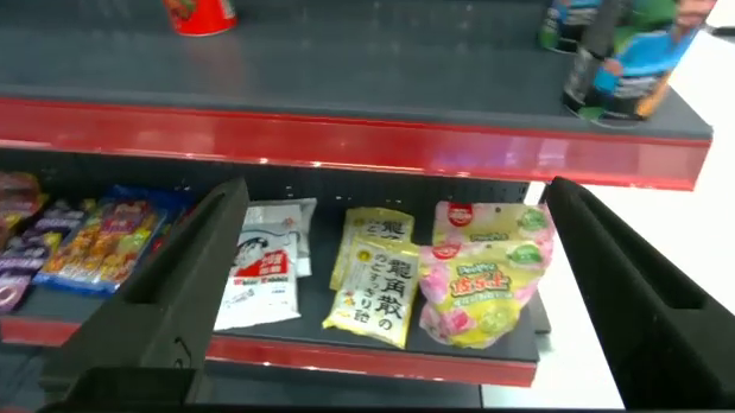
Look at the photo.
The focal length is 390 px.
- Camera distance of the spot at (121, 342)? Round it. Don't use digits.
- Three inches
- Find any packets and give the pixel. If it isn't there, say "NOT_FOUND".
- (385, 287)
